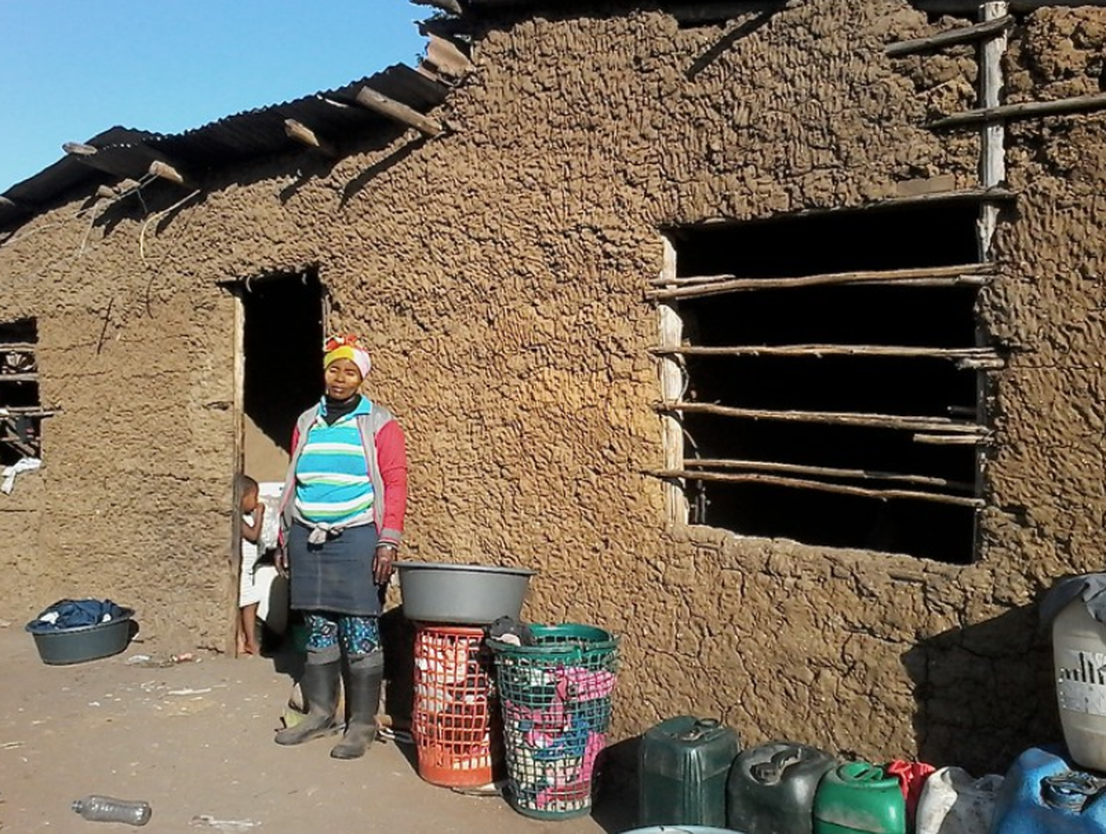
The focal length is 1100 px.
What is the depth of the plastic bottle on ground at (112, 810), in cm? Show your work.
Opposite edges: (71, 806), (151, 814)
Physical span: about 31.3 cm
Span in the image = sqrt((151 - 71)^2 + (814 - 806)^2) = 80 px
Depth = focal length * physical span / span in the image = 1100 * 31.3 / 80 = 430.4 cm
